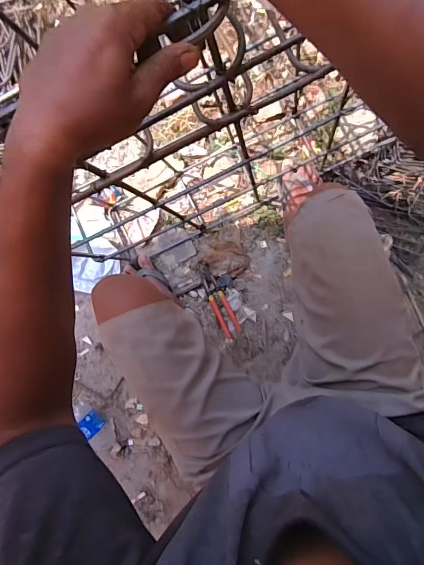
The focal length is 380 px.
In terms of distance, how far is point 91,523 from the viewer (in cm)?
27.3

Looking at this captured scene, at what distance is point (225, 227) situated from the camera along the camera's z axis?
1.038 m

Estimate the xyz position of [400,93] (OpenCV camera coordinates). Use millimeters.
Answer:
(119, -120, 238)

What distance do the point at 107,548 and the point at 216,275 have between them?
78.4cm

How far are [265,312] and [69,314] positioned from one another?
74.0cm

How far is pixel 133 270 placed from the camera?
101.3cm

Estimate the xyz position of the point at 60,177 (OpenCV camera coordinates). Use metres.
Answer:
(-0.107, -0.074, 0.266)

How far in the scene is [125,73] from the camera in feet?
0.822

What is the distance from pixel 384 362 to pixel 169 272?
64.6 cm

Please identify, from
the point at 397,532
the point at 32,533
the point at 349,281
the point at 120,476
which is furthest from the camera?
the point at 120,476

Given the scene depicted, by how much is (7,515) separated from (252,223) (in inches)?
34.42

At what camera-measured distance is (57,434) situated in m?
0.304

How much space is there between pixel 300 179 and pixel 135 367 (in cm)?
65.4

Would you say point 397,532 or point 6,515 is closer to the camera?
point 397,532

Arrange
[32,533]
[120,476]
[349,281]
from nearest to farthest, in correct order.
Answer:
[32,533] → [349,281] → [120,476]

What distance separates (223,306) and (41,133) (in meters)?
0.797

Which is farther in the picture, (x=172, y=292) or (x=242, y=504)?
(x=172, y=292)

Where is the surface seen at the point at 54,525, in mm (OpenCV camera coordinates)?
(-109, 168, 260)

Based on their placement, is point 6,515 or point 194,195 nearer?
point 6,515

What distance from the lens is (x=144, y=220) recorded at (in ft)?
3.436

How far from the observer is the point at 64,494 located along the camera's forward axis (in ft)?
0.893

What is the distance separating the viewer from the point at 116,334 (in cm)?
52.9

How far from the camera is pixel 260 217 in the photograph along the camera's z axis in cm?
103.3
